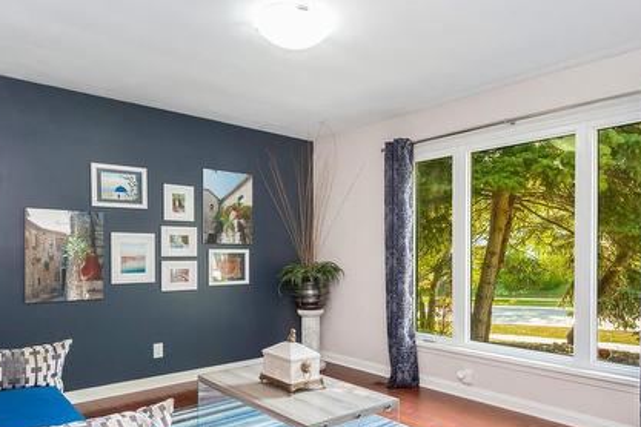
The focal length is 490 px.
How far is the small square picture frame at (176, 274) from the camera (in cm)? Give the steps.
Edges: (160, 276), (197, 276)
Actual span ~ 32.7 cm
Span in pixels = 197 - 160 = 37 px
Depth = focal length * actual span / span in pixels = 490 * 32.7 / 37 = 433.1 cm
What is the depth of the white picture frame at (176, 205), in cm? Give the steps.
Edges: (178, 184), (178, 221)
Actual span ~ 32.8 cm
Span in pixels = 221 - 184 = 37 px
Depth = focal length * actual span / span in pixels = 490 * 32.8 / 37 = 434.4 cm
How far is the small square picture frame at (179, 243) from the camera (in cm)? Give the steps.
Edges: (160, 241), (197, 241)
Actual span ~ 32.6 cm
Span in pixels = 197 - 160 = 37 px
Depth = focal length * actual span / span in pixels = 490 * 32.6 / 37 = 431.7 cm
